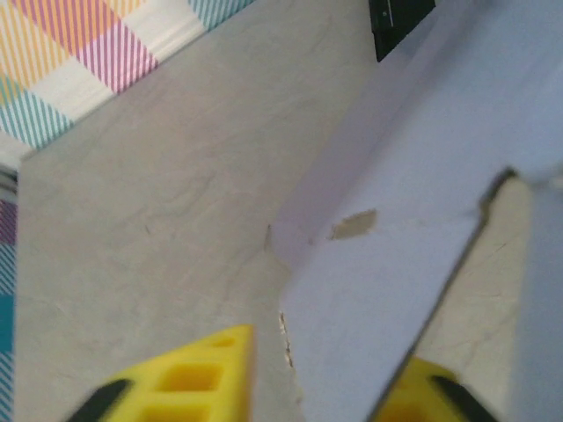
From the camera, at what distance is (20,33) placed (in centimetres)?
43.8

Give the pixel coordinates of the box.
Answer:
[413,238]

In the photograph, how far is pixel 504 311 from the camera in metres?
0.252

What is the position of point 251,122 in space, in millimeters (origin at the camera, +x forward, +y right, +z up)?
(412, -30, 107)

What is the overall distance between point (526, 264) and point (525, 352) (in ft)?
0.209

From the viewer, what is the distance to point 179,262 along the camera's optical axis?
0.379 m

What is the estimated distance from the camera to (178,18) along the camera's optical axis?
48.5 centimetres

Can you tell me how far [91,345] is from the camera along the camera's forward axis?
15.16 inches

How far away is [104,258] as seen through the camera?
424 millimetres

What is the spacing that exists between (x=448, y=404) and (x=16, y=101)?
0.639 meters

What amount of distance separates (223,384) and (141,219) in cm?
39.5

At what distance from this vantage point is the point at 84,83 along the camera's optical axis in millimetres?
516

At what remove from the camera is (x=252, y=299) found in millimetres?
331

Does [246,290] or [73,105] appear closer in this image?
[246,290]

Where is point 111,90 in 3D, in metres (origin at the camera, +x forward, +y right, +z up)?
(0.538, -0.259, 0.192)

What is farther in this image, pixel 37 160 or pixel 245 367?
pixel 37 160

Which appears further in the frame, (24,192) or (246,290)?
(24,192)

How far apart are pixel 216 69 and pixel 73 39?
19.7 cm
